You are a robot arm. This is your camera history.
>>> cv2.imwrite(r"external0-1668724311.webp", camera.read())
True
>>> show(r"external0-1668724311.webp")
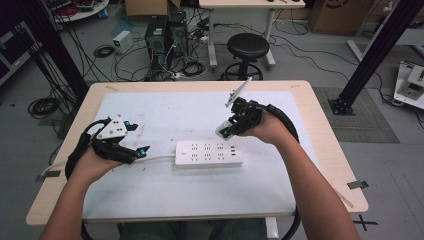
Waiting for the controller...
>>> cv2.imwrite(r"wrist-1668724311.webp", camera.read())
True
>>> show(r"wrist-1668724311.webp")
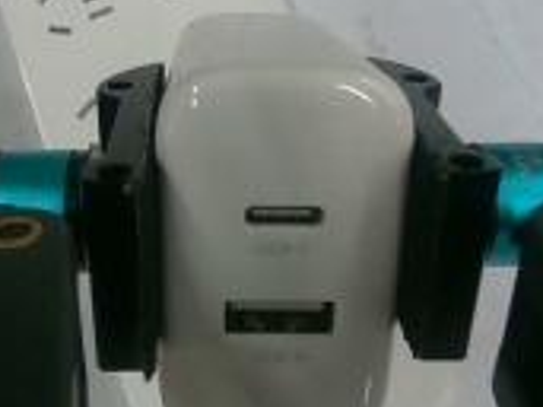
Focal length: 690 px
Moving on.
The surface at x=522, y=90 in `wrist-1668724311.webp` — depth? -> 23.9 cm
